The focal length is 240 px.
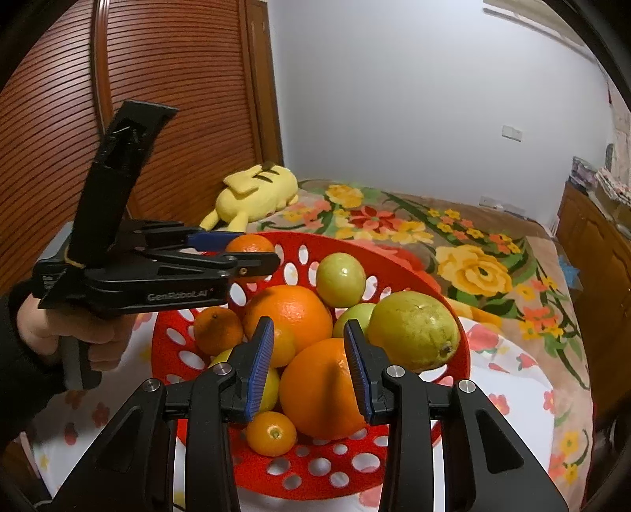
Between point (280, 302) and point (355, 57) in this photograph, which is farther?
point (355, 57)

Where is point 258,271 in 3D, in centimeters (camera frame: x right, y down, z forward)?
(-3.6, 0.8, 17.2)

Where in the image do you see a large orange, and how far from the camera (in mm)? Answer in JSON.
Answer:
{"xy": [320, 388], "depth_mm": 134}

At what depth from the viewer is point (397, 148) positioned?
1.66m

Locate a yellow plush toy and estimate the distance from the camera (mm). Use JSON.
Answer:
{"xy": [256, 191], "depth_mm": 921}

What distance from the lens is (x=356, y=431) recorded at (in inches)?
5.15

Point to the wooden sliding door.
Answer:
(158, 99)

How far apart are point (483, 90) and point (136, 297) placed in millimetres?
1989

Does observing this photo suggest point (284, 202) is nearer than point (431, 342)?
No

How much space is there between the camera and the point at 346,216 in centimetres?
104.1

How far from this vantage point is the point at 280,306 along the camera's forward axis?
199 millimetres

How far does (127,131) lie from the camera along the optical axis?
74mm

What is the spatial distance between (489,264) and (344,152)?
1.54m

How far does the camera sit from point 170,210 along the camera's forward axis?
30.59 inches

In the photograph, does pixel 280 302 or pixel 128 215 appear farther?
pixel 128 215

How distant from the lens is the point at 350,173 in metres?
1.98

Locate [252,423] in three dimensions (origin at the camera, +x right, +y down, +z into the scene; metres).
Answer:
(-0.037, 0.106, 0.129)

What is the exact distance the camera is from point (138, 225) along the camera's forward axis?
0.15 meters

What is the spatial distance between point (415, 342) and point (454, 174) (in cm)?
189.3

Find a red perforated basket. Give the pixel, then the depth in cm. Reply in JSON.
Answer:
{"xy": [454, 374], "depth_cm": 12.1}

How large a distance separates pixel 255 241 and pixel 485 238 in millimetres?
1019
